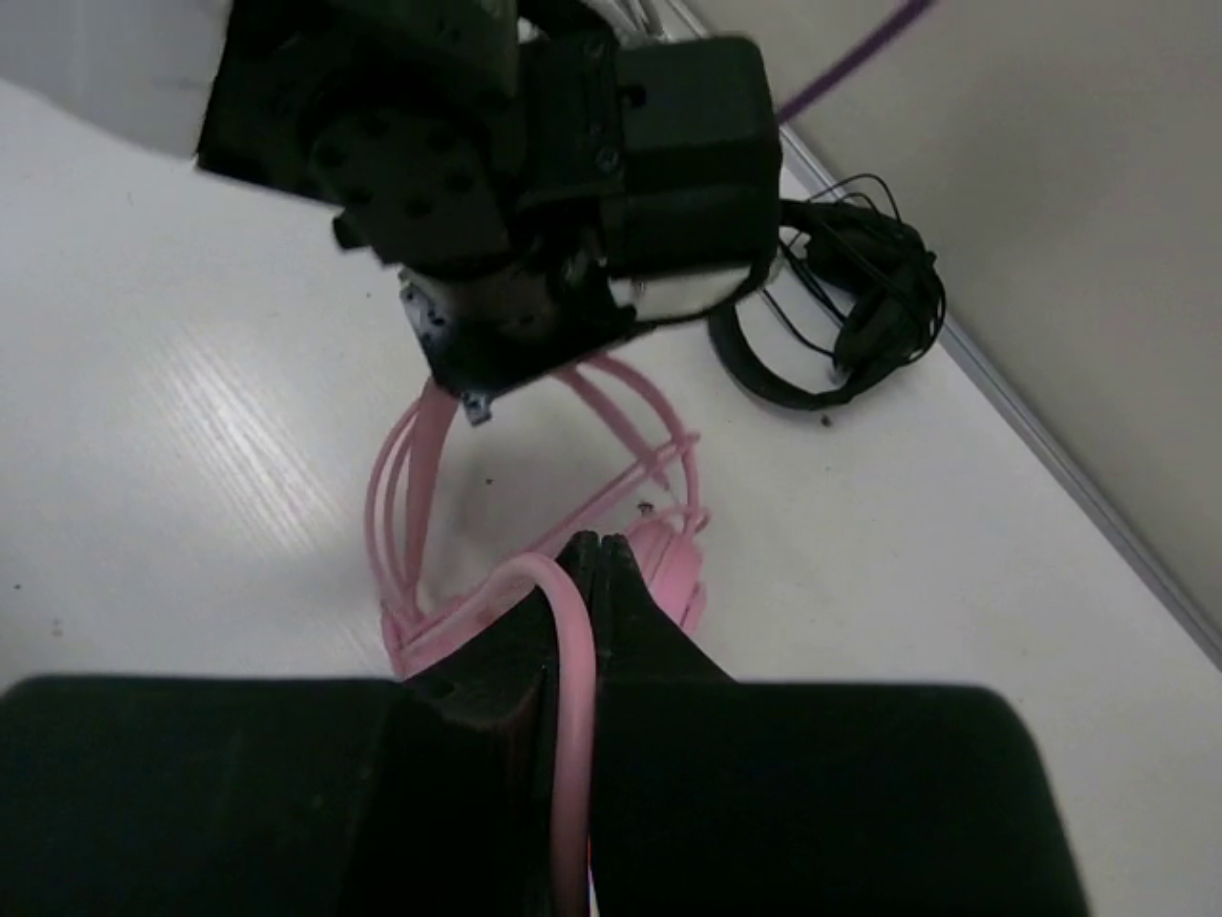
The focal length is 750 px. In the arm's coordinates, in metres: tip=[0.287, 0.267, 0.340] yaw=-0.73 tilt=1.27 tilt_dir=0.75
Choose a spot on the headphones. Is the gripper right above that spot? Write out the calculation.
Headphones: at (417, 639)
Going straight down, the gripper lands at: (464, 685)
Gap right in the picture ≈ -0.030 m
Gap up in the picture ≈ 0.023 m
Picture right, in the arm's axes = (cos(yaw), sin(yaw)) = (cos(-0.73), sin(-0.73)) = (0.745, -0.667)
Picture up, in the arm's axes = (-sin(yaw), cos(yaw)) = (0.667, 0.745)
Move = gap right · picture right + gap up · picture up = -0.030 · (0.745, -0.667) + 0.023 · (0.667, 0.745) = (-0.007, 0.037) m
Goal = tip + move = (0.287, 0.267) + (-0.007, 0.037) = (0.280, 0.304) m
Distance to move = √((-0.007)² + 0.037²) = 0.038 m
Lined up (within 0.02 m)? 0.038 ≥ 0.02, so no
